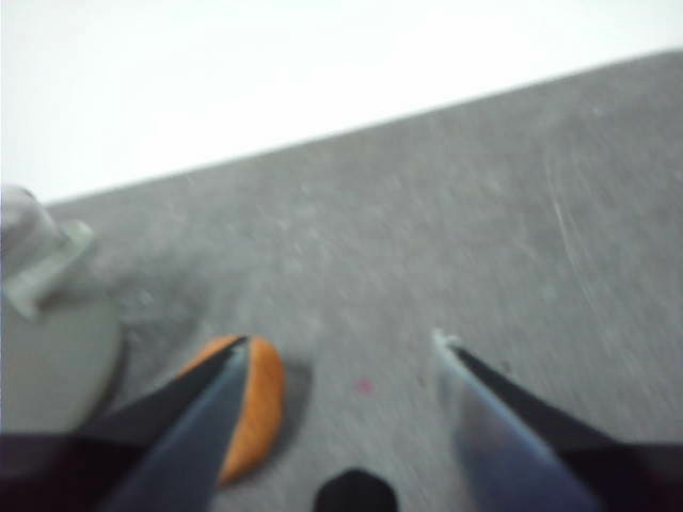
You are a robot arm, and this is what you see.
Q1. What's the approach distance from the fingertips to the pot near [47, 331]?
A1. 14.8cm

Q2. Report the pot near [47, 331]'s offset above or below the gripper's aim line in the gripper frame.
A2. down: 8.1cm

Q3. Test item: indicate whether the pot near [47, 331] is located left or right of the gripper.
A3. left

